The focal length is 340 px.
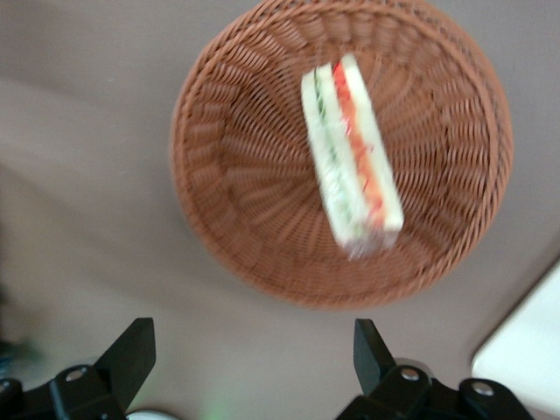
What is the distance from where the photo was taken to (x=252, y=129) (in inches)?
13.19

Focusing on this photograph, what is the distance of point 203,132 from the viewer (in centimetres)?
32.0

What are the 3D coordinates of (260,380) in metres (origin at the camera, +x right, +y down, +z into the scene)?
(-0.033, 0.248, 0.506)

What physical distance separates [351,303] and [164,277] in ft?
0.811

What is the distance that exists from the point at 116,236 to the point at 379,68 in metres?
0.362

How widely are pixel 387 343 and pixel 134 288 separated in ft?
1.140

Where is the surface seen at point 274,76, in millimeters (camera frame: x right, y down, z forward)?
(-7, -127, 311)

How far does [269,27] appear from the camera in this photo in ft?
0.861

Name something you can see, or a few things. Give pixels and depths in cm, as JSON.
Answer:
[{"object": "sandwich", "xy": [352, 159], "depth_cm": 24.8}, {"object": "basket", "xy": [236, 175], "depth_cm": 35.6}]

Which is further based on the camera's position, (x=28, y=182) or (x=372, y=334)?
(x=28, y=182)

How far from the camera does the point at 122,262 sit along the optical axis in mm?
449

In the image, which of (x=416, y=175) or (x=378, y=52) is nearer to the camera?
(x=378, y=52)

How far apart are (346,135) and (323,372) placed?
360mm

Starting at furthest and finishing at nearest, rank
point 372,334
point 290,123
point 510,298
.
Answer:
point 510,298 → point 290,123 → point 372,334

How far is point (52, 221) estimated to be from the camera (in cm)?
43.9

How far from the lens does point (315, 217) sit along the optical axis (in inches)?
14.39

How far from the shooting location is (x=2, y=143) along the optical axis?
0.399 meters

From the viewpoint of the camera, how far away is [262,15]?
257 millimetres
